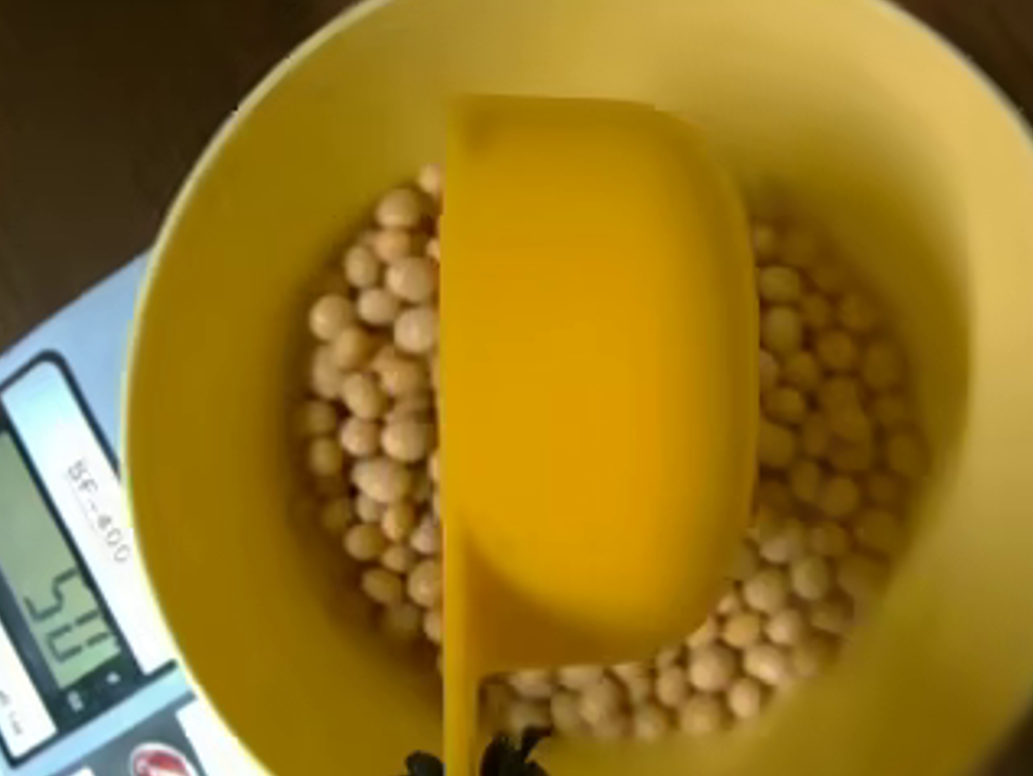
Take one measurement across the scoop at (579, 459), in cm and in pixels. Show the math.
Real size ≈ 2.9 cm
Opposite edges: (441, 463), (753, 454)
Apparent size = √((753 - 441)² + (463 - 454)²) = 312 px
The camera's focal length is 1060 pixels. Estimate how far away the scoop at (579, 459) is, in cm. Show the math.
Distance from the camera = focal length · real size / apparent size = 1060 · 2.9 / 312 = 9.9 cm
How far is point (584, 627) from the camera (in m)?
0.10
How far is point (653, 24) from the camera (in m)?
0.14
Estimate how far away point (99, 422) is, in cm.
20.7
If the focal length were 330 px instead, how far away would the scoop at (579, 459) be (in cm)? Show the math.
Distance from the camera = focal length · real size / apparent size = 330 · 2.9 / 312 = 3.1 cm
